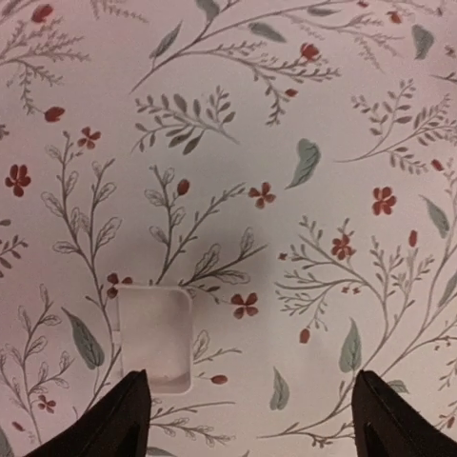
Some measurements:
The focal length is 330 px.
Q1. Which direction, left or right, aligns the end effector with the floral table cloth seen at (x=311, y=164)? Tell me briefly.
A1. Right.

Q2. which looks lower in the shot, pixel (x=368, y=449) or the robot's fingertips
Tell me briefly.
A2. In the shot, pixel (x=368, y=449) appears lower than the robot's fingertips.

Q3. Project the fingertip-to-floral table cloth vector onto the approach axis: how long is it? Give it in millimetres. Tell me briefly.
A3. Roughly 99 mm.

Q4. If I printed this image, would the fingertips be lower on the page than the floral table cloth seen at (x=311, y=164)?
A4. Yes.

